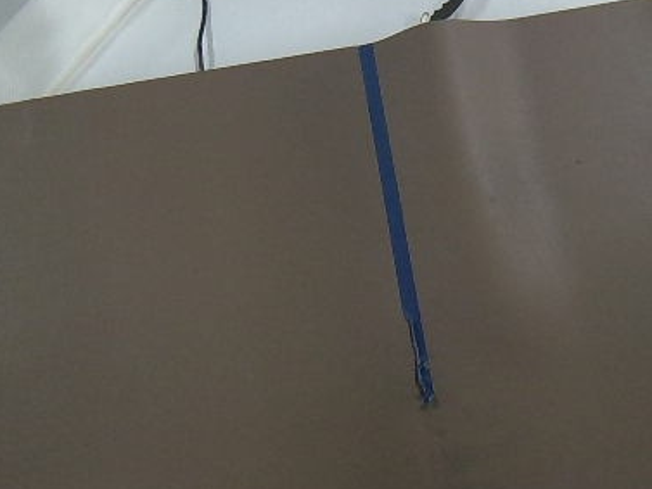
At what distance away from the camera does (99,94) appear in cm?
57.7

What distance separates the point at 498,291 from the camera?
0.475 meters

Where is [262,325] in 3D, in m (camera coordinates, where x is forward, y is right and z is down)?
(0.490, -0.038, 0.049)

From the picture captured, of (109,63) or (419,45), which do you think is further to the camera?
(109,63)

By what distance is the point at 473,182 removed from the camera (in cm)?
50.7

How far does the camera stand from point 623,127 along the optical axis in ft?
1.662

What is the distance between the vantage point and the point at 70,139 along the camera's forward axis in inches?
22.25

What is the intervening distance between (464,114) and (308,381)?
20.1 centimetres

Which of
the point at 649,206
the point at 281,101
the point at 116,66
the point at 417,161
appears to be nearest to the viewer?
the point at 649,206

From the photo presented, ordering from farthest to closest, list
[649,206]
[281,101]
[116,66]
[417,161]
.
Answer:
1. [116,66]
2. [281,101]
3. [417,161]
4. [649,206]

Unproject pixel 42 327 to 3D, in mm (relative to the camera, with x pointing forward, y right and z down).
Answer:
(512, -173, 52)

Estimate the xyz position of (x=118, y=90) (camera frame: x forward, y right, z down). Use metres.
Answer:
(0.576, -0.140, -0.104)

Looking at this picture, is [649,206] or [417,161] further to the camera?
[417,161]

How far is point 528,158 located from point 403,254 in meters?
0.102

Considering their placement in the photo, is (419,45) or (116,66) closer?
(419,45)

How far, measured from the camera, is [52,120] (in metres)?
0.574

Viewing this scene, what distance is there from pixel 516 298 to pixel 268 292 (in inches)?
5.92

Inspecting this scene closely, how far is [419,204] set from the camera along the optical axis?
50.7 centimetres

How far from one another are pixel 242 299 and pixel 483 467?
177mm

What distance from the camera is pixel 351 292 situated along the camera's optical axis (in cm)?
49.0

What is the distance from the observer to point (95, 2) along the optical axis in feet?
2.407

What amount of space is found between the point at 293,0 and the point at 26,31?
0.745 ft

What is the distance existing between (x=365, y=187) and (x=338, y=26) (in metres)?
0.234
